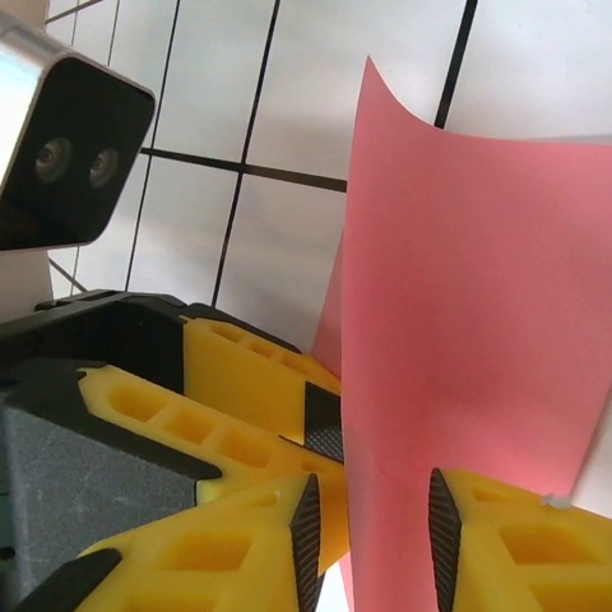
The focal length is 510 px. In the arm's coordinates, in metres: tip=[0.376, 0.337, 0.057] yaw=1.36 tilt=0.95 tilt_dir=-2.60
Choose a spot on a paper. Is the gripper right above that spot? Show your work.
Paper: at (499, 255)
Spot straight below the gripper: (493, 471)
Gap right in the picture ~ 0.007 m
Gap up in the picture ~ 0.052 m
Picture right, in the arm's axes = (cos(yaw), sin(yaw)) = (cos(1.36), sin(1.36)) = (0.209, 0.978)
Picture up, in the arm's axes = (-sin(yaw), cos(yaw)) = (-0.978, 0.209)
Move = gap right * picture right + gap up * picture up = 0.007 * (0.209, 0.978) + 0.052 * (-0.978, 0.209) = (-0.049, 0.018) m
New position = tip + move = (0.376, 0.337) + (-0.049, 0.018) = (0.327, 0.355) m
Distance to move = sqrt((-0.049)**2 + 0.018**2) = 0.052 m
Lined up (within 0.02 m)? 0.052 >= 0.02, so no
